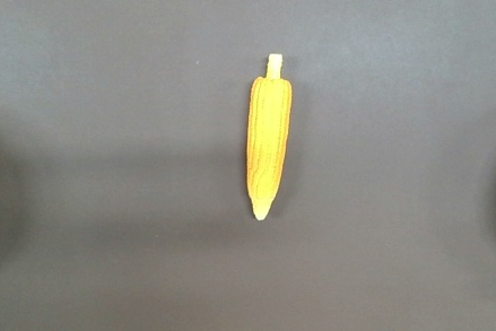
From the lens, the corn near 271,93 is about 52.5 cm away.
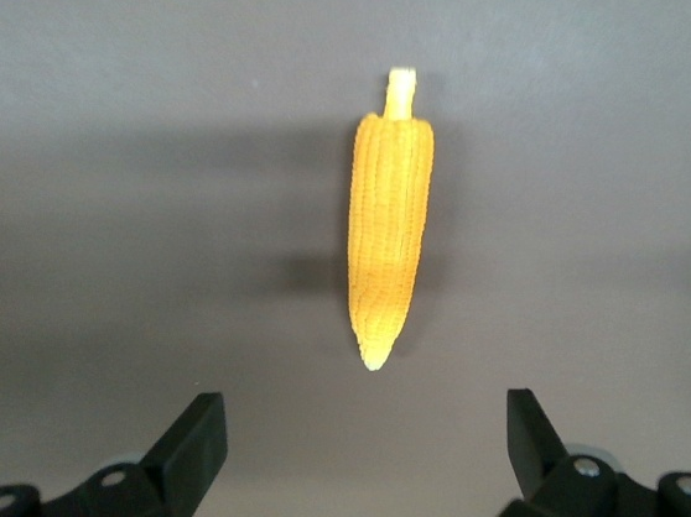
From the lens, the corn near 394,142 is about 28.7 cm away.
